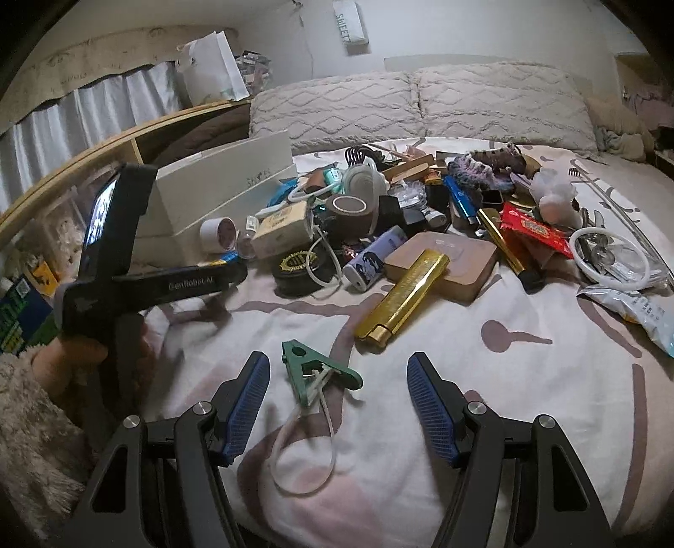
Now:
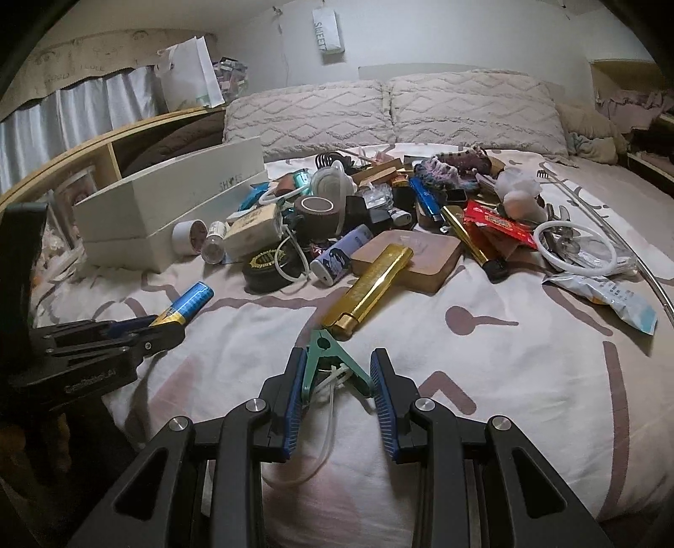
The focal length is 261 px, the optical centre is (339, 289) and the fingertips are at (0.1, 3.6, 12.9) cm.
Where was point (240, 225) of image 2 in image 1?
[270, 224]
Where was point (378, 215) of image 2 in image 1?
[411, 215]
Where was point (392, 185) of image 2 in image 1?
[425, 183]
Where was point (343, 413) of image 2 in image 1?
[373, 429]
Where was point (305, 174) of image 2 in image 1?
[336, 170]
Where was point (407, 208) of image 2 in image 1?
[441, 208]
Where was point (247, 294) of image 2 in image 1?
[277, 297]
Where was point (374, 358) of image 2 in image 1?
[414, 363]
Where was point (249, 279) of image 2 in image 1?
[279, 282]
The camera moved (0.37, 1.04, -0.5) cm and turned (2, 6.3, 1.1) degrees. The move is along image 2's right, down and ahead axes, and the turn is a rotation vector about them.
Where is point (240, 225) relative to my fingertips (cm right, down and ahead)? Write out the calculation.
Match in image 1: (270, 224)
Lens distortion: small
Without the rotation = (270, 224) rotated by (-2, -6.3, -1.1) degrees = (238, 233)
Disparity in y = 233 - 225 = 8 px, too small to triangulate
Depth ≈ 22.8 cm
Right of the camera ≈ -9.4 cm
Down from the camera ≈ -6.1 cm
From the fingertips = (right, down, depth) - fingertips = (-9.4, -6.1, 22.8) - (0.1, 3.6, 12.9) = (-9.5, -9.7, 9.9) cm
Between the fingers? no
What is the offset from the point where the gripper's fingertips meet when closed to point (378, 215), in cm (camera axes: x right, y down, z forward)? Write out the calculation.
Match in image 1: (411, 215)
Lens distortion: small
Without the rotation = (411, 215) rotated by (-2, -6.3, -1.1) degrees = (379, 225)
Disparity in y = 225 - 215 = 10 px
Pixels from centre = 225 - 289 = -64 px
Depth = (focal length · move down - pixels from centre · move ahead) / disparity = (261 · 1.04 - (-64) · (-0.5)) / 10 = (271.44 - 32) / 10 = 239.44 / 10 = 23.9 cm
Right of the camera ≈ 3.7 cm
Down from the camera ≈ -7.1 cm
From the fingertips = (right, down, depth) - fingertips = (3.7, -7.1, 23.9) - (0.1, 3.6, 12.9) = (3.6, -10.7, 11.0) cm
Between the fingers? no
